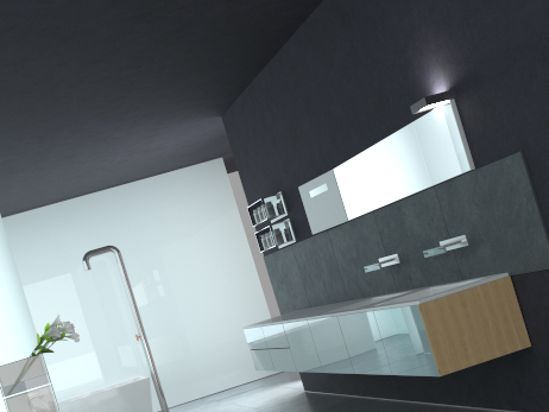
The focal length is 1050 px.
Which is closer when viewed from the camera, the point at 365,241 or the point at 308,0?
the point at 308,0

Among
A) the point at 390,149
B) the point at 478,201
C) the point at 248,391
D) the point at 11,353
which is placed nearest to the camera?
the point at 478,201

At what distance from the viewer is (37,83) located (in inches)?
367

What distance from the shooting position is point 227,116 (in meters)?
13.7

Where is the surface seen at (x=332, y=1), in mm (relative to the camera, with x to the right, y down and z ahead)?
(496, -1777, 9478)

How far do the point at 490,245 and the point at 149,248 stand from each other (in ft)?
33.7

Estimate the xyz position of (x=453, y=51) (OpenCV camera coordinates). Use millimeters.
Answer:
(1252, -1077, 7644)

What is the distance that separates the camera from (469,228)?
8046mm

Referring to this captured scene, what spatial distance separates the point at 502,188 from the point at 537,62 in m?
1.08

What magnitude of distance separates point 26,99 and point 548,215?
502 cm

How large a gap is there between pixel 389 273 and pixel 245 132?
3934 mm

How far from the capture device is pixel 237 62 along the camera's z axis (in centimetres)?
1106

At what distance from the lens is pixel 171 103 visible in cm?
1212

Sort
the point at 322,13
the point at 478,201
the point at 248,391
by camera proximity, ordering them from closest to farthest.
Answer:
1. the point at 478,201
2. the point at 322,13
3. the point at 248,391

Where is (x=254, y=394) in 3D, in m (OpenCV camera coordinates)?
(-0.28, 2.77, 15.27)

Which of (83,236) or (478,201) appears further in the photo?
(83,236)

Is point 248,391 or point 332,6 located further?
point 248,391

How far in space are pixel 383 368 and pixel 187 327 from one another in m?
9.21

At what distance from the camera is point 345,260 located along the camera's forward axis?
1087 cm

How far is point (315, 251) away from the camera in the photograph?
1171cm

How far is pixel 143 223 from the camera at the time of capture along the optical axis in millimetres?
17424

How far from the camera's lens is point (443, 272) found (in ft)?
28.5

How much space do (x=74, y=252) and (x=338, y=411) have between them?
7354 mm
